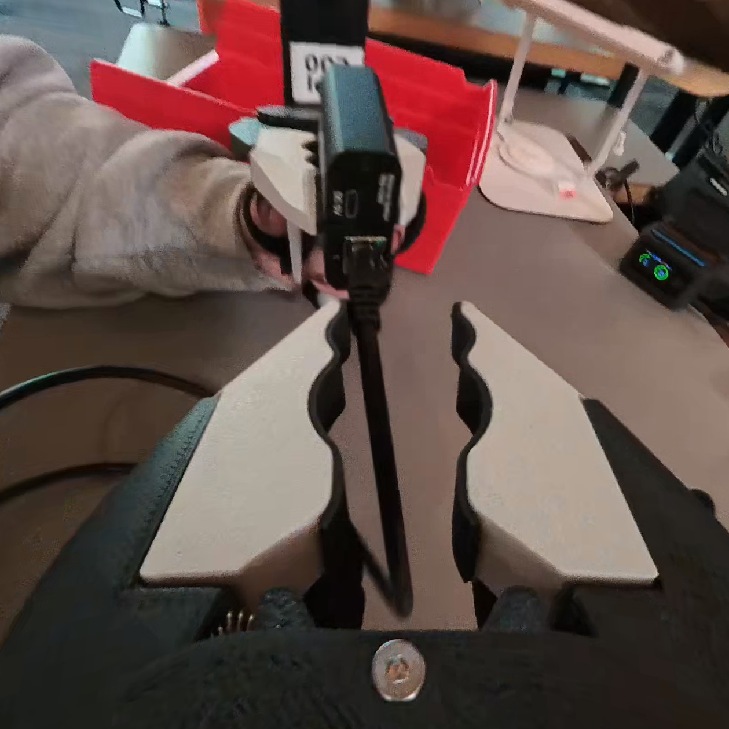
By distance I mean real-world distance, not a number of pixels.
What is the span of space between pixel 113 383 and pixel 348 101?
0.234 metres

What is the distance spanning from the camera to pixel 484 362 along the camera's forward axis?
0.103 meters

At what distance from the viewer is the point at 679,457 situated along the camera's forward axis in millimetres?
325

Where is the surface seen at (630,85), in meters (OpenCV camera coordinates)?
(0.474, -0.494, 0.764)

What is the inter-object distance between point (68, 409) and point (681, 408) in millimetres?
429

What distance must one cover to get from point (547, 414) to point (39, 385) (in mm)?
295

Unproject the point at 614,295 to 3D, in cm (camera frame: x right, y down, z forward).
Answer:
(24.7, -6.9, 43.2)

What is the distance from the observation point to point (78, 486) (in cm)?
25.7

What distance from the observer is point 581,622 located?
0.060 m

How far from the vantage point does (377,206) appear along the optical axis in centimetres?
13.5

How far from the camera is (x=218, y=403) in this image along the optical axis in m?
0.097

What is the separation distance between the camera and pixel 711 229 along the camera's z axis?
415mm

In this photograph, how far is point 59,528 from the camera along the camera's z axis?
244 millimetres

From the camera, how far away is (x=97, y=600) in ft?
0.213

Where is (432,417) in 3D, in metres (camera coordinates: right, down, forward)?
(0.049, 0.035, 0.316)
